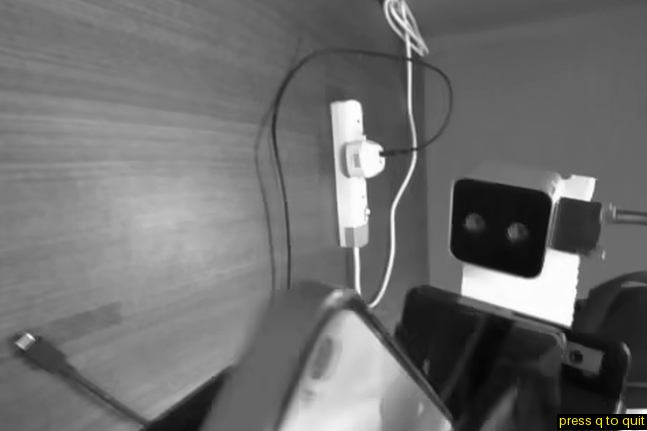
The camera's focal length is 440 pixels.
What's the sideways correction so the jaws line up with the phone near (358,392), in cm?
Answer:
0.4 centimetres left.
